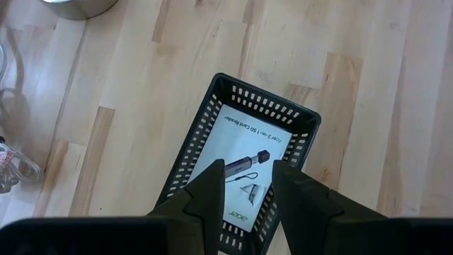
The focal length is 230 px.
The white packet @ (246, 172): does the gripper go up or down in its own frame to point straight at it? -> down
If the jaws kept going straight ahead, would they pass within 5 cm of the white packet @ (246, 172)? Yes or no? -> no
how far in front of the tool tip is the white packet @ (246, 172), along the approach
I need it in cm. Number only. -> 12.0
